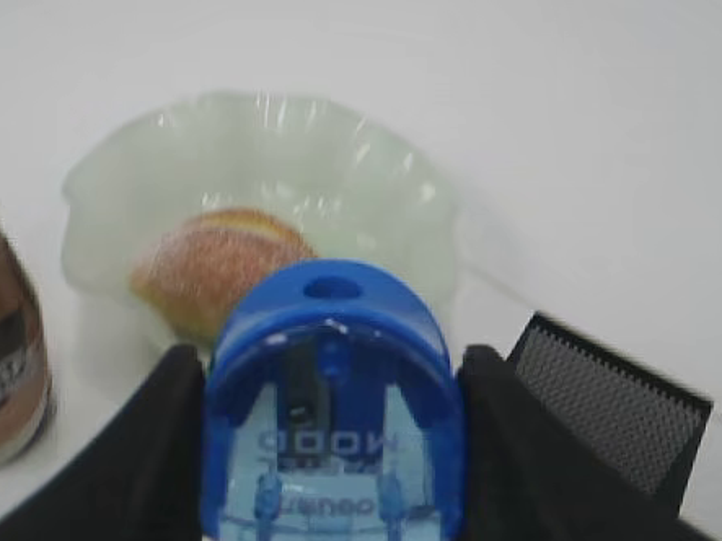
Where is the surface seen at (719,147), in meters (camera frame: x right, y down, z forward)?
(0.278, -0.096, 0.629)

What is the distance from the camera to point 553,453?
0.089 m

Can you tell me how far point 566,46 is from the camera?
0.715 m

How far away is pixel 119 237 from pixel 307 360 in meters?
0.366

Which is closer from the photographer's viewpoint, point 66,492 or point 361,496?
point 66,492

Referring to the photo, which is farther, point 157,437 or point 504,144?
point 504,144

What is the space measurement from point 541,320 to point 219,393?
24.4 cm

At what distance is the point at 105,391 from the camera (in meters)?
0.408

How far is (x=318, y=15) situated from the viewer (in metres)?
0.709

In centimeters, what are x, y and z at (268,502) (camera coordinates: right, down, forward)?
(-1.2, 3.0, 10.8)

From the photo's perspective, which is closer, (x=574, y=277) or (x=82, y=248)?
(x=82, y=248)

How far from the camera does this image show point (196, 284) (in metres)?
0.394

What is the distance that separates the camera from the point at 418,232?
473 millimetres

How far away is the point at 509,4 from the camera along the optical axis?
76.3cm

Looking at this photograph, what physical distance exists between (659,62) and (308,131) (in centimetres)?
37.2

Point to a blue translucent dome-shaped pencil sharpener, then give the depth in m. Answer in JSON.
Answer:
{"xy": [333, 413], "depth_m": 0.106}

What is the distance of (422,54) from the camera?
680mm

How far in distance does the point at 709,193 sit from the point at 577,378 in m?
0.322
